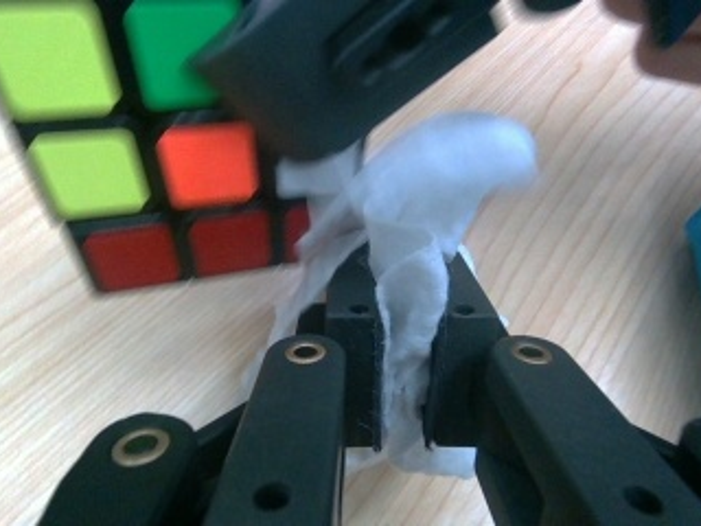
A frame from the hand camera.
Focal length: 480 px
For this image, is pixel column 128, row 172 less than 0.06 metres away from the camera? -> no
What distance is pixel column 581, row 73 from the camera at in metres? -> 0.238 metres
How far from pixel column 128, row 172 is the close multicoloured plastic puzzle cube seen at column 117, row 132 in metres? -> 0.007 metres
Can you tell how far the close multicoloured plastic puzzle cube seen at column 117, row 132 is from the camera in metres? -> 0.072 metres
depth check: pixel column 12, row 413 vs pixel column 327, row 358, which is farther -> pixel column 12, row 413
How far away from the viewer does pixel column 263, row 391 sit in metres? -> 0.062 metres
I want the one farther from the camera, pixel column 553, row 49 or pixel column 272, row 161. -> pixel column 553, row 49
